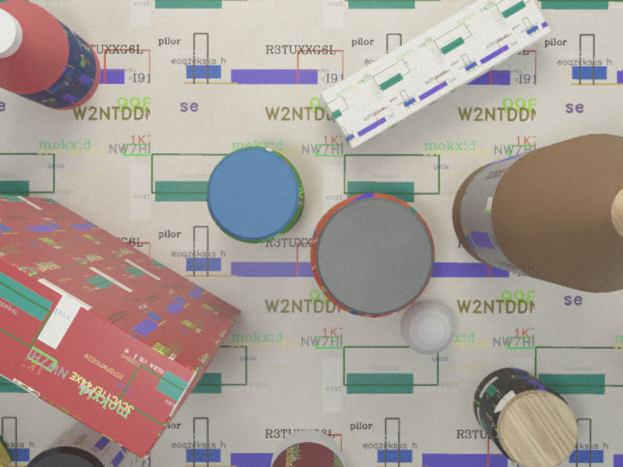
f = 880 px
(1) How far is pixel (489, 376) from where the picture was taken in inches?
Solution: 27.8
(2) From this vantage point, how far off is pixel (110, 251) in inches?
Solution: 24.9
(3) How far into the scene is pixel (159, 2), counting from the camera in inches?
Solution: 28.1
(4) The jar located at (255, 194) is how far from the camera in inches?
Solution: 22.8
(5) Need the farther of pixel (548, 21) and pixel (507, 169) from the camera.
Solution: pixel (548, 21)
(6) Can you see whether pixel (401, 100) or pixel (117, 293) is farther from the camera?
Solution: pixel (401, 100)
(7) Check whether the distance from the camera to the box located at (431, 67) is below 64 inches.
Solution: yes
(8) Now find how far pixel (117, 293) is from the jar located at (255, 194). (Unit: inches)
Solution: 4.7
